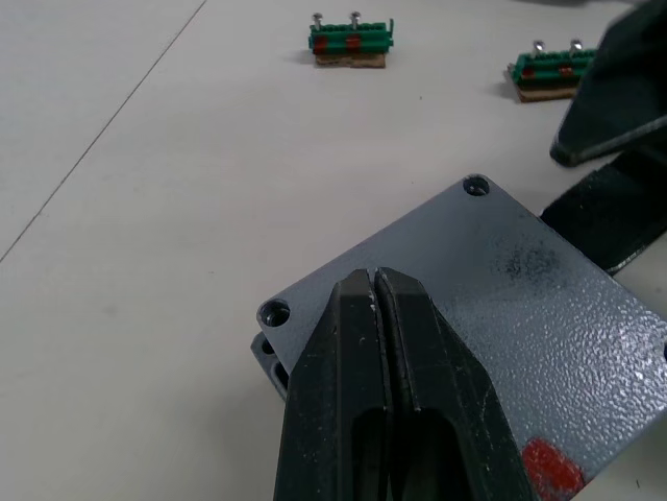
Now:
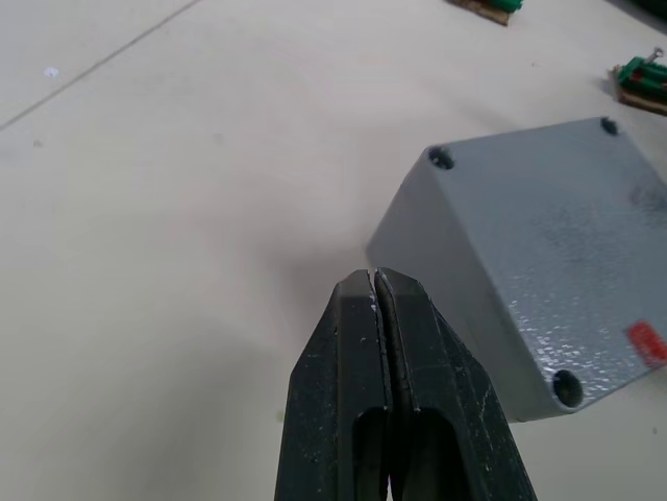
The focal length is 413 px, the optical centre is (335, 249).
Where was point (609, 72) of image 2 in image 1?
[504, 73]
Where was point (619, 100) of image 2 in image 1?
[522, 101]
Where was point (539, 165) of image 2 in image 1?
hidden
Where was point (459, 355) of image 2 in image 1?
on the gripper
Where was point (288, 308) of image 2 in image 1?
[200, 485]
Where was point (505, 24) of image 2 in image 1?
[383, 66]
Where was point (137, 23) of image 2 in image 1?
[14, 216]
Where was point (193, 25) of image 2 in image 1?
[68, 197]
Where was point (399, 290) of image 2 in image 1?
on the gripper
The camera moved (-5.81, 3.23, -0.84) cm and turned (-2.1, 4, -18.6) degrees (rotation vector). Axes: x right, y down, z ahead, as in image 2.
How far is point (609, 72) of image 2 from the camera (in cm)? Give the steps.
Same point in image 1: (504, 73)
Lens distortion: small
Corrected for the turn = (504, 73) rotated by (2.1, -4, 18.6) degrees = (522, 119)
Parallax in x = 522 - 609 = -87 px
Pixels from centre = 522 - 335 = 187 px
Depth = (focal length * move right - pixels from centre * move ahead) / parallax = (413 * (-5.81) - 187 * (-0.84)) / (-87) = (-2399.53 - (-157.08)) / (-87) = -2242.45 / (-87) = 25.8 cm
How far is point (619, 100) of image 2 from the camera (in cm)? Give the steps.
Same point in image 1: (522, 101)
Lens distortion: small
Corrected for the turn = (522, 101) rotated by (2.1, -4, 18.6) degrees = (529, 151)
Parallax in x = 529 - 619 = -90 px
Pixels from centre = 529 - 335 = 194 px
Depth = (focal length * move right - pixels from centre * move ahead) / parallax = (413 * (-5.81) - 194 * (-0.84)) / (-90) = (-2399.53 - (-162.96)) / (-90) = -2236.57 / (-90) = 24.9 cm
